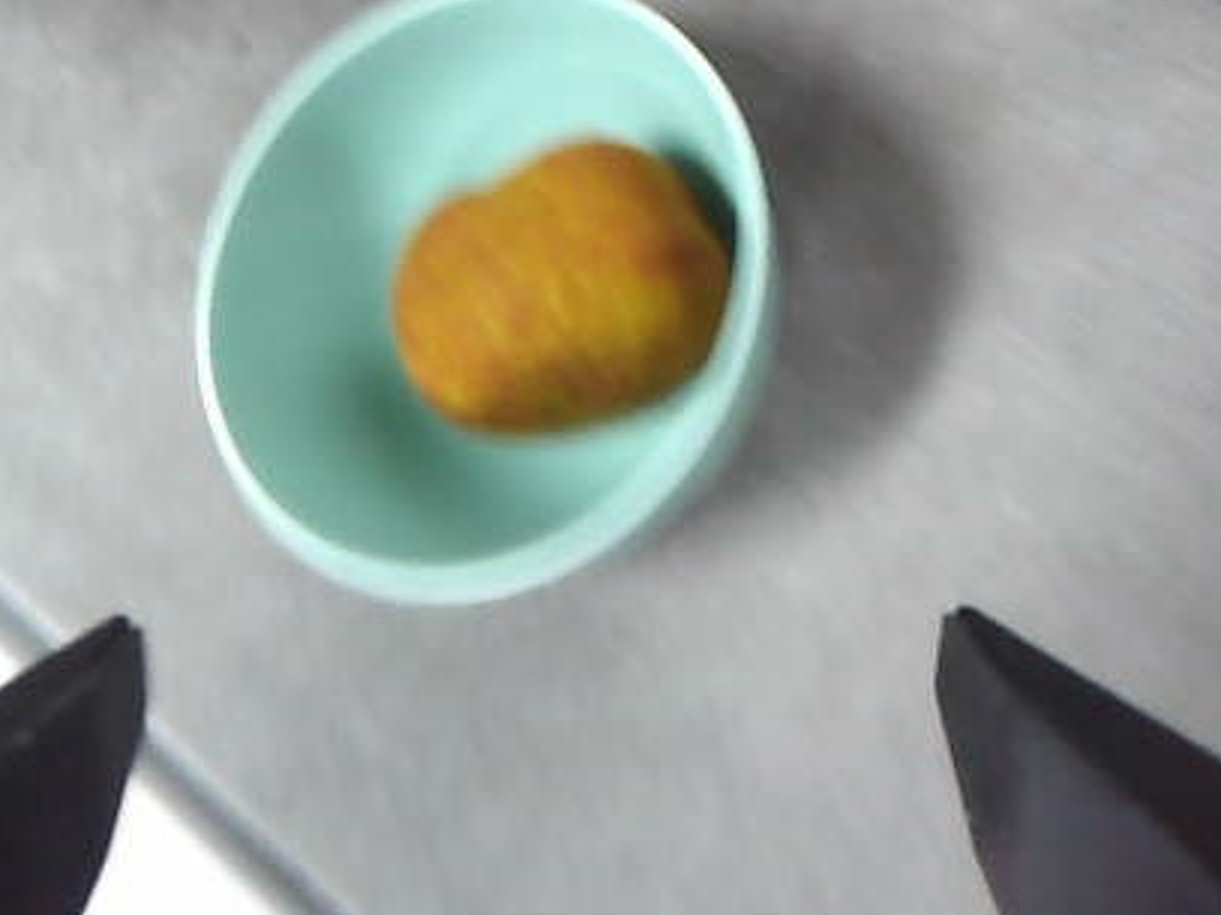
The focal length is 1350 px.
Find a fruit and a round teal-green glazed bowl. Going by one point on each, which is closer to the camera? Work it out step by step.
Fruit: pixel (565, 289), depth: about 25.7 cm
Round teal-green glazed bowl: pixel (472, 73), depth: about 29.4 cm
Comparison: 25.7 < 29.4
Closer to the camera: fruit
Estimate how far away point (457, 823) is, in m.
0.28
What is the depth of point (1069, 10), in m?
0.27
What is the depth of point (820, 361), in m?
0.28
